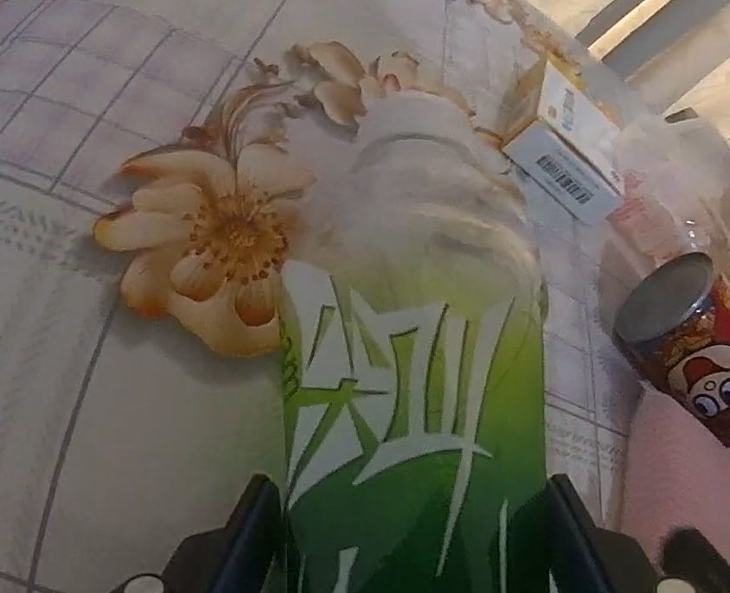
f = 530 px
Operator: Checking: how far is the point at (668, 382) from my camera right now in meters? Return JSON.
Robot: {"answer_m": 0.230}
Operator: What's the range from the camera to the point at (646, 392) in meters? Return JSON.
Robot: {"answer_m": 0.235}
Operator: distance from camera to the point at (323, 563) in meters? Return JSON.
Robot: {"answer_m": 0.087}
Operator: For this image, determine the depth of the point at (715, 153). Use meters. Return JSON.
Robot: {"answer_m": 0.280}
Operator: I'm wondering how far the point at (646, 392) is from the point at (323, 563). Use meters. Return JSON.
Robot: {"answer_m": 0.209}
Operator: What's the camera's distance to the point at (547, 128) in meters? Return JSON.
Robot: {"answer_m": 0.259}
